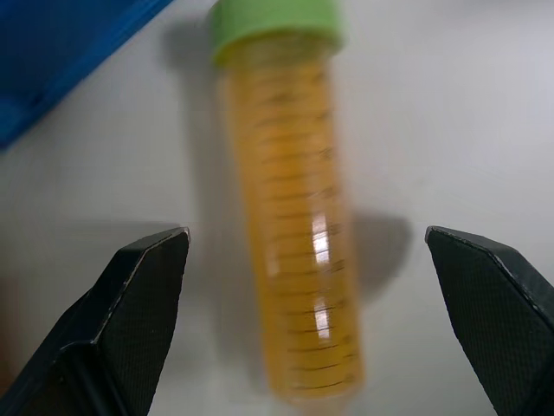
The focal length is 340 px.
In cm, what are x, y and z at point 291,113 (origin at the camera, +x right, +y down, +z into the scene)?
(0.3, -2.6, 9.2)

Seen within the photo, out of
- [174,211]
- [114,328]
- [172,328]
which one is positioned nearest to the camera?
[114,328]

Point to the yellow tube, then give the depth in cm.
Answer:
[289, 234], 9.5 cm

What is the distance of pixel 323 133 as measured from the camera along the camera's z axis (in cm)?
9.5

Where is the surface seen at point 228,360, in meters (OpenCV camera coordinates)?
(-0.016, 0.049, 0.110)

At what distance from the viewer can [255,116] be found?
94mm

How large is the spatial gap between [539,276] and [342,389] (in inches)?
2.35

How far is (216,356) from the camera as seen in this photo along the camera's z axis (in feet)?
0.360

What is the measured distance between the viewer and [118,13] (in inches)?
3.95

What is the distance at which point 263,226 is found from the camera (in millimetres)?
98

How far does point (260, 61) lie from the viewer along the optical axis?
91 mm

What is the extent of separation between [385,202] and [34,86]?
0.117m

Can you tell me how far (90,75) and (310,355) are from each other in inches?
4.43

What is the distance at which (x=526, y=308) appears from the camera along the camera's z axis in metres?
0.061

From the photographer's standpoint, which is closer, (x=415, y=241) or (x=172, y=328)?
(x=172, y=328)

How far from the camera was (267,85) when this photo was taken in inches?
3.61

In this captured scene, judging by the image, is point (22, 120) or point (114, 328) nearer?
point (114, 328)

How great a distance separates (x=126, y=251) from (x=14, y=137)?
7.3 cm
